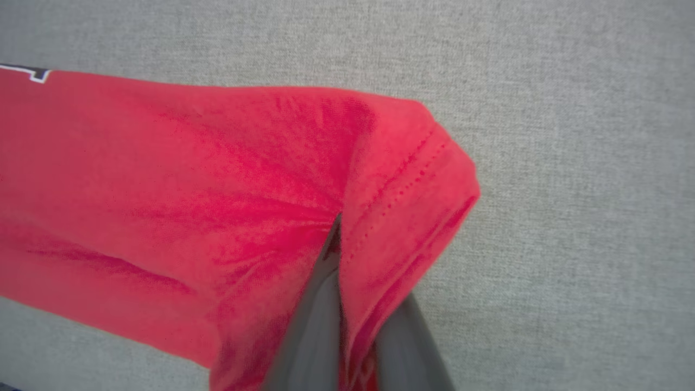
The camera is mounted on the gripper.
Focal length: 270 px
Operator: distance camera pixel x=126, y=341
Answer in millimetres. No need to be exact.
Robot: It's about 145 mm away.
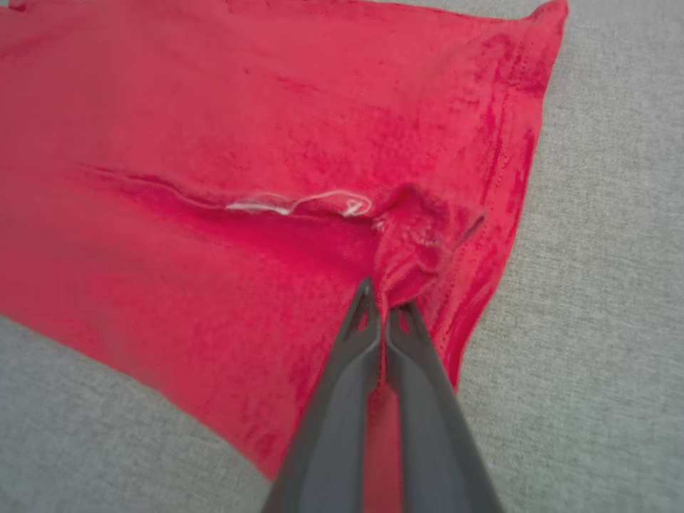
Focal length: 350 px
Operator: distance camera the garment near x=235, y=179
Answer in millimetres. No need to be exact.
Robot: It's about 159 mm away.
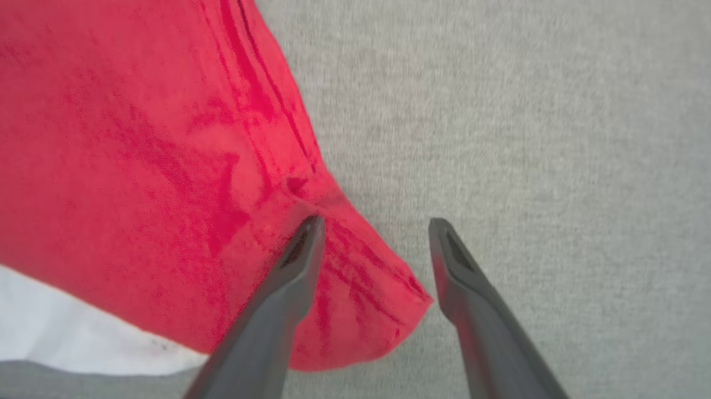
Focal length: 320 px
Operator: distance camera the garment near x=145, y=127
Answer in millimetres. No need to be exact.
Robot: It's about 126 mm away.
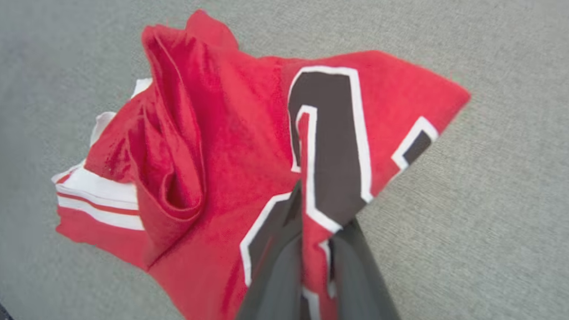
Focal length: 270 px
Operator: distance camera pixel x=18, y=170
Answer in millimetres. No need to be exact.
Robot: It's about 249 mm away.
